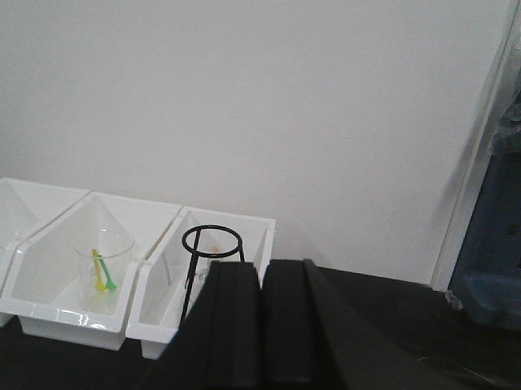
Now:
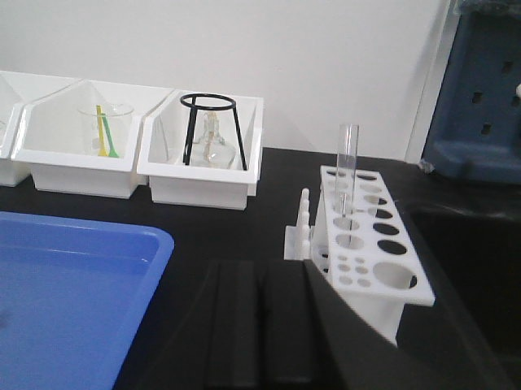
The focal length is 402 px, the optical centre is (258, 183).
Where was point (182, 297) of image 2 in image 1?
out of view
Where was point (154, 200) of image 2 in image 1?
[144, 356]
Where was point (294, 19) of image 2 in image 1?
[312, 139]
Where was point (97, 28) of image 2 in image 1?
[110, 137]
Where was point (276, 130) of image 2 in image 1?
[288, 244]
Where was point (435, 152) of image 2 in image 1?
[464, 287]
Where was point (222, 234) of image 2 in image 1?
out of view
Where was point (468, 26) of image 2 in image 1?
[503, 159]
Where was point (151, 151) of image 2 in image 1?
[143, 307]
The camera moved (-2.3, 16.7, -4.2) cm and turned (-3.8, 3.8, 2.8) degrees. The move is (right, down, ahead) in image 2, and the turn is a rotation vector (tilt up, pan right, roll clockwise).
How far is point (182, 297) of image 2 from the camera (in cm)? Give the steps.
In image 1: out of view, so can't triangulate
Depth by eye ≈ 39.3 cm
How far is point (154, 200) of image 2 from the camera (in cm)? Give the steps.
In image 1: (144, 356)
Lens distortion: small
Corrected for the turn = (144, 356) rotated by (3.8, -3.8, -2.8) degrees = (126, 334)
Shift in y = 334 - 200 = 134 px
Pixels from centre = 334 - 183 = 151 px
Depth = (focal length * move down - pixels from centre * move ahead) / shift = (402 * 16.7 - 151 * (-4.2)) / 134 = (6713.4 - (-634.2)) / 134 = 7347.6 / 134 = 54.8 cm
